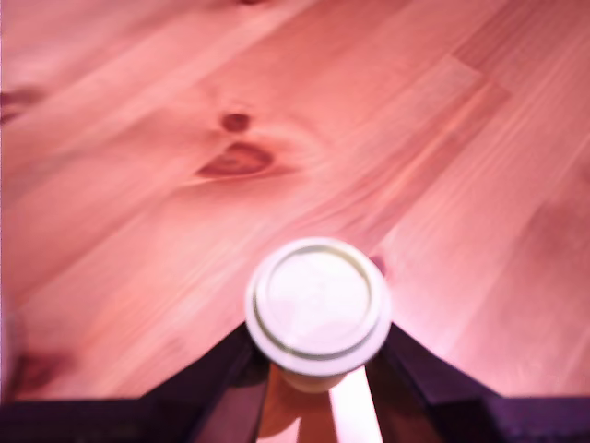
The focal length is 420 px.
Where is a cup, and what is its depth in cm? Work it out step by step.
Position in the image: (318, 304)
Opposite edges: (275, 251), (361, 365)
Size in pixels = sqrt((361 - 275)^2 + (365 - 251)^2) = 143 px
Actual size ≈ 3.4 cm
Distance = focal length * actual size / size in pixels = 420 * 3.4 / 143 = 10.0 cm
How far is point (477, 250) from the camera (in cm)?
20.1
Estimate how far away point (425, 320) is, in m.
0.184
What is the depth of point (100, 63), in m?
0.244
